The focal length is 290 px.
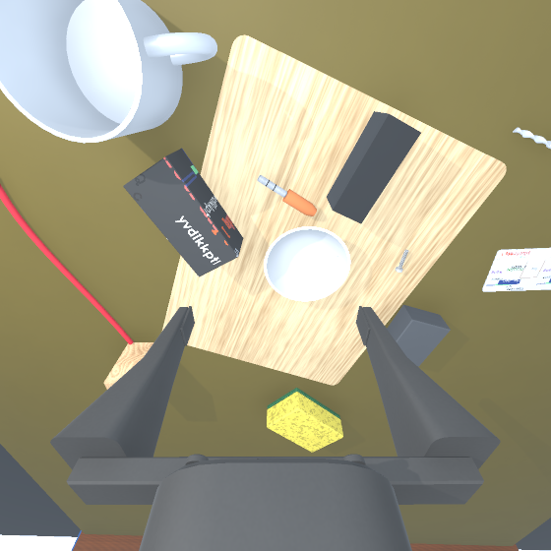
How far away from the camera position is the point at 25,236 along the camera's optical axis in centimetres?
30.2

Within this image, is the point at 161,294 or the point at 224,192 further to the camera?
the point at 161,294

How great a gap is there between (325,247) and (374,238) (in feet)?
0.17

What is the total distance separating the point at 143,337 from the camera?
0.38 meters

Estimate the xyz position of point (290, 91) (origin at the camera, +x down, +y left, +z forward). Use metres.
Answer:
(-0.147, -0.012, 0.229)

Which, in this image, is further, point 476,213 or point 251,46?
point 476,213

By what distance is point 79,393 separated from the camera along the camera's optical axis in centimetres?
44.3

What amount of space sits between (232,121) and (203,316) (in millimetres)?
221

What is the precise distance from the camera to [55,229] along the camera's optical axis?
0.30m

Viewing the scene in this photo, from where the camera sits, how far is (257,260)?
12.27 inches

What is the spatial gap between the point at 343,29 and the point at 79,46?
0.646ft

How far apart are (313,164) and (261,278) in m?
0.13

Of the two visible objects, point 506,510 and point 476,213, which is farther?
point 506,510

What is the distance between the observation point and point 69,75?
219 mm

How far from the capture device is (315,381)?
0.42m

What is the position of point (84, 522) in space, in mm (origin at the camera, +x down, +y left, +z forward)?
(633, 490, 729)

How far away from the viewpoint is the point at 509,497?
610mm
